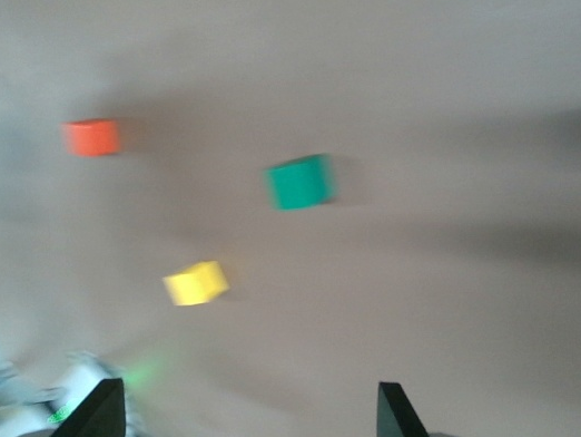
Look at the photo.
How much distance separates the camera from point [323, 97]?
18.3 inches.
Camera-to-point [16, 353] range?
52.5 inches.
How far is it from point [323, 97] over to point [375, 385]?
14.4 inches.
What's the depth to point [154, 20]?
22.1 inches.
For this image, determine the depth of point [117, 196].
29.0 inches.
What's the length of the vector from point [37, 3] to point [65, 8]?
2.9 inches.
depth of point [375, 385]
21.8 inches.
